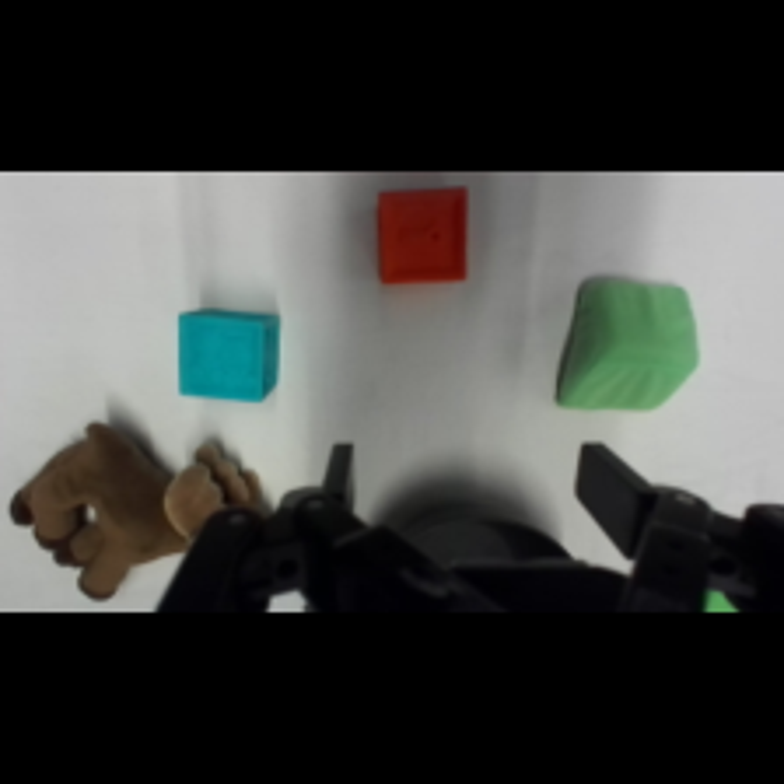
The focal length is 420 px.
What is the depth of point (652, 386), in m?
0.31
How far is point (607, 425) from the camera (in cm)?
35.6
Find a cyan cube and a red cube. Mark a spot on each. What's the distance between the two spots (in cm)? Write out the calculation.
Cyan cube: at (225, 355), depth ≈ 28.5 cm
Red cube: at (421, 236), depth ≈ 26.9 cm
Gap across the image ≈ 15.0 cm
Depth gap = 28.5 - 26.9 = 1.6 cm
Straight-line distance = √(gap across the image² + depth gap²) = √(15.0² + 1.6²) = 15.1 cm
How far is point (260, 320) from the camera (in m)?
0.29
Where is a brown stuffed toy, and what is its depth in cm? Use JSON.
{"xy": [141, 516], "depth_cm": 31.5}
